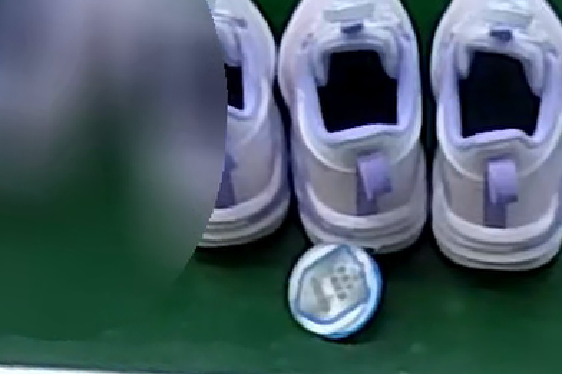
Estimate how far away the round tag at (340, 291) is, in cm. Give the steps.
Edge pixels: (334, 242), (334, 340)
True size ≈ 5.2 cm
Size in pixels = 340 − 242 = 98 px
Focal length ≈ 1060 px
Depth = focal length × true size ÷ size in pixels = 1060 × 5.2 ÷ 98 = 56.2 cm
